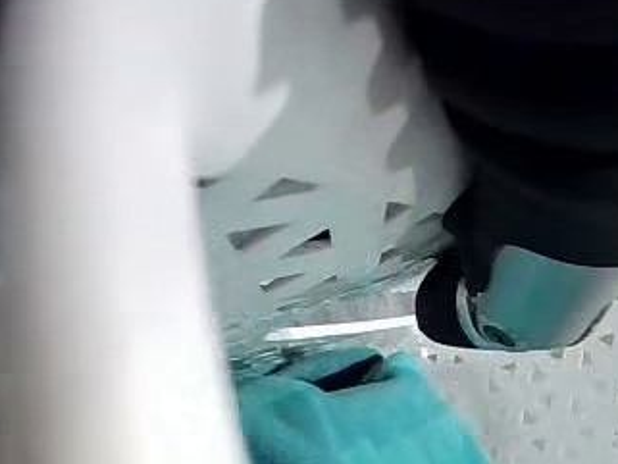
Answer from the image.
| camera range to the spot at (95, 168) | 45 mm. |
| the spot at (326, 164) depth value | 66 mm. |
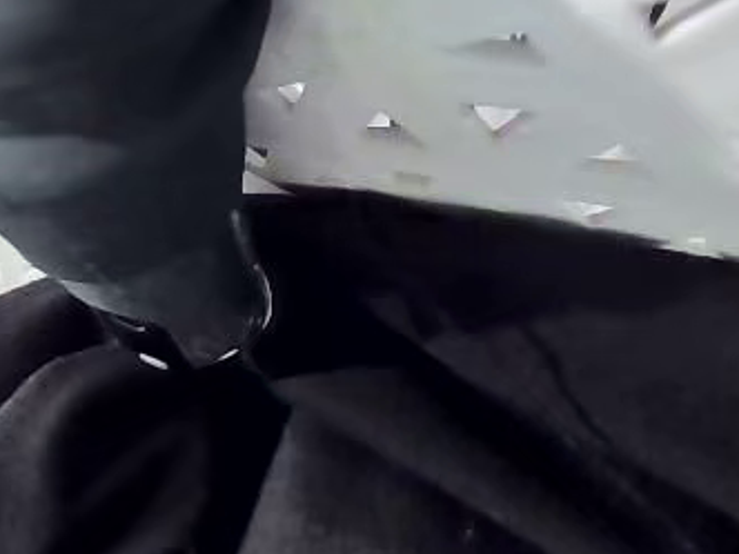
| camera range to the spot at (176, 181) | 67 mm. |
| the spot at (468, 63) depth value | 65 mm. |
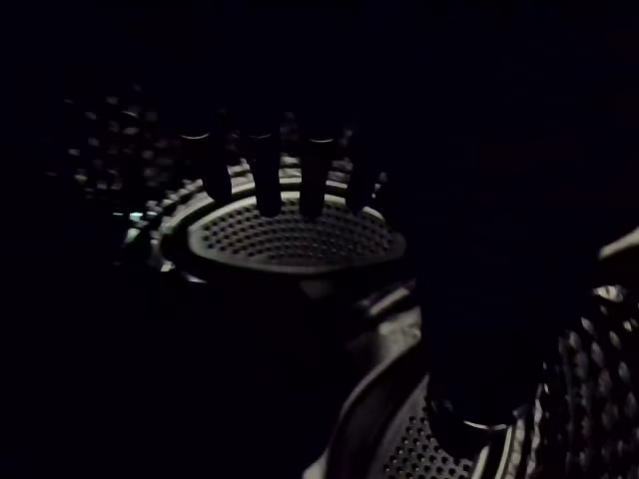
| camera range to the spot at (474, 427) | 211 mm. |
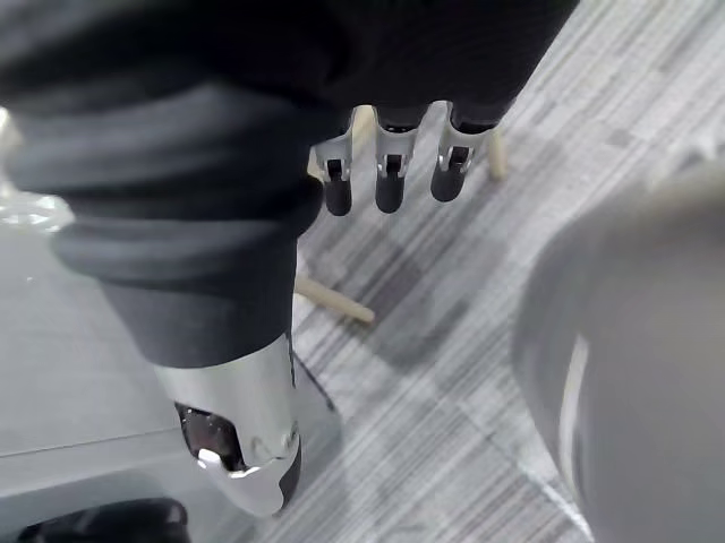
| camera range to the spot at (366, 433) | 598 mm. |
